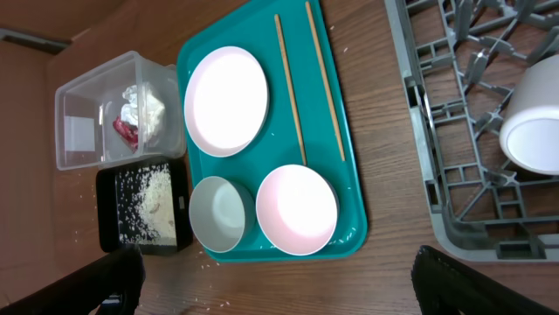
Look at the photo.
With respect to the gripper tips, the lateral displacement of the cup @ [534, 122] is 18.5cm right.
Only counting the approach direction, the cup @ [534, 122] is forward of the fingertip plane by 12.3cm.
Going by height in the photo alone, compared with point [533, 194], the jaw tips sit lower.
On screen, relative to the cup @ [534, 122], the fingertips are lower.
